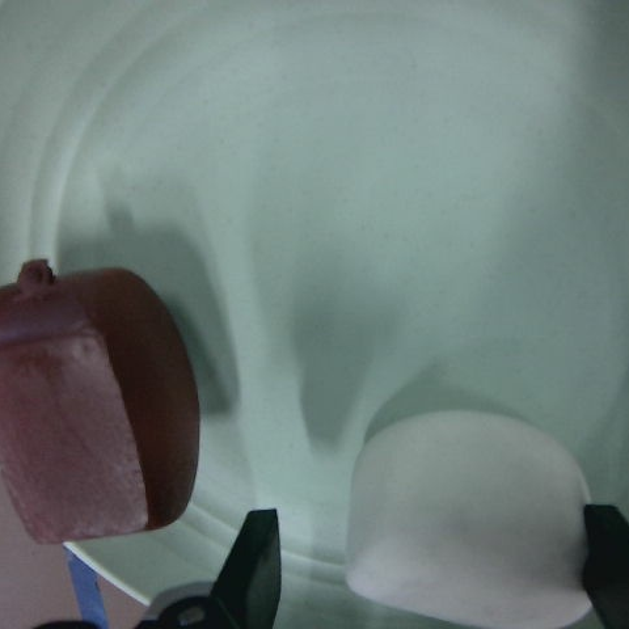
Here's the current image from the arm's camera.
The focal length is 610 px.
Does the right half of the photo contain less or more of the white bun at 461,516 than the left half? more
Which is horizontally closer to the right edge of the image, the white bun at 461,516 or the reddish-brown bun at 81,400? the white bun
